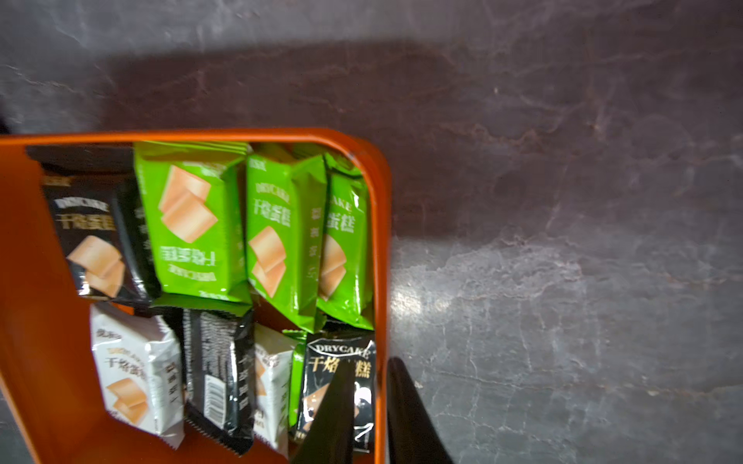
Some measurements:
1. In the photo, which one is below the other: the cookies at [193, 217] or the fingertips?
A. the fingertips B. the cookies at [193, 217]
A. the fingertips
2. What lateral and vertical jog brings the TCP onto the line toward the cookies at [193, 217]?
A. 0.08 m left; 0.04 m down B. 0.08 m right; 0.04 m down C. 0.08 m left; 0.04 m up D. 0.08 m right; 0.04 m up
C. 0.08 m left; 0.04 m up
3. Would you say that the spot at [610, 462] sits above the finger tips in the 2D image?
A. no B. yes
A. no
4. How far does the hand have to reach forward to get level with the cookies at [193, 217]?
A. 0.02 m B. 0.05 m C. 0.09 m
B. 0.05 m
